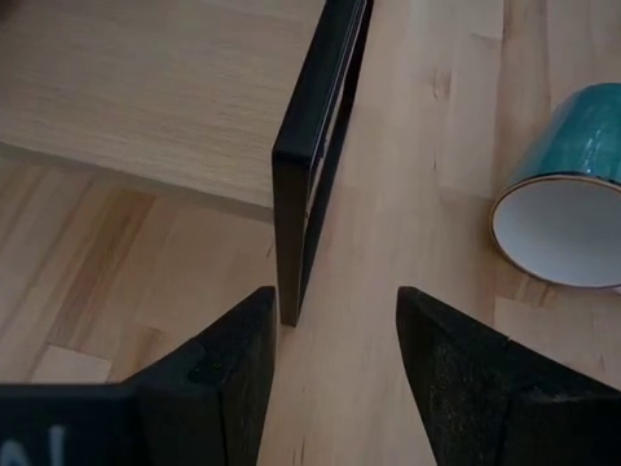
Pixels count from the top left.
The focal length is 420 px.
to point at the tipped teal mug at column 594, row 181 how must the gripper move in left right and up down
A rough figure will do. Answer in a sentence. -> To center the tipped teal mug at column 594, row 181 on the tool axis, the gripper moves 15 cm right and 1 cm up.
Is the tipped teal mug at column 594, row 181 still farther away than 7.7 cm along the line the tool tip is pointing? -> yes
